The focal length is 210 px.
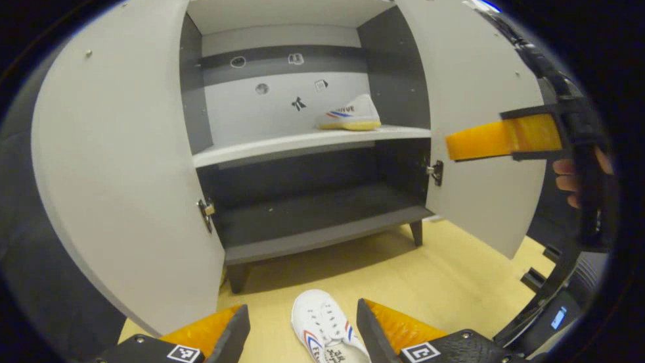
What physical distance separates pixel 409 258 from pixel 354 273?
0.487ft

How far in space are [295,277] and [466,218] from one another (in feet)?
1.301

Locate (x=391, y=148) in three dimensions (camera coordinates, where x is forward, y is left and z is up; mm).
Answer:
(568, -197, 107)

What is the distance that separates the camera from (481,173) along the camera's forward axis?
312 mm

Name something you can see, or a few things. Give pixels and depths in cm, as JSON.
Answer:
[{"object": "light wooden floor", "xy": [446, 279], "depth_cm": 35.7}, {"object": "white shoe", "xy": [330, 335], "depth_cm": 23.1}]

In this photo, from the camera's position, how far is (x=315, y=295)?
0.321m

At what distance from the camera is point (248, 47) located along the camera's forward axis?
0.478 m

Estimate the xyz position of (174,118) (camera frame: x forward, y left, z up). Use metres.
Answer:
(0.238, 0.210, 0.112)

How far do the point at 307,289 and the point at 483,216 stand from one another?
15.52 inches

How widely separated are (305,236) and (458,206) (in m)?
0.328

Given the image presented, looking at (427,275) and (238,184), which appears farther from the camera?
(238,184)

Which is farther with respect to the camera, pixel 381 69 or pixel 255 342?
pixel 381 69

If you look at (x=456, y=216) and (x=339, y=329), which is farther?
(x=456, y=216)

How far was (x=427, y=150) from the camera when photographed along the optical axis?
17.43 inches

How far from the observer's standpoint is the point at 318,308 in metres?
0.288

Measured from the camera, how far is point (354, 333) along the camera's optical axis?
0.778 feet

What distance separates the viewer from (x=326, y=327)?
0.248m

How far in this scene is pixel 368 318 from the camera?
10.5 cm
